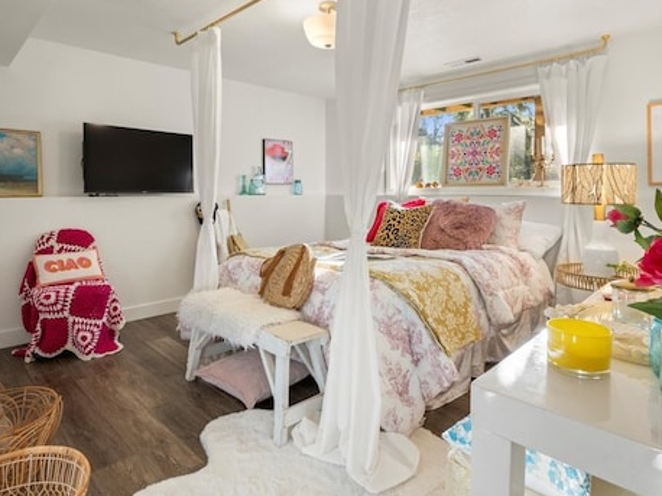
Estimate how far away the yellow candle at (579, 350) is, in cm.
90.3
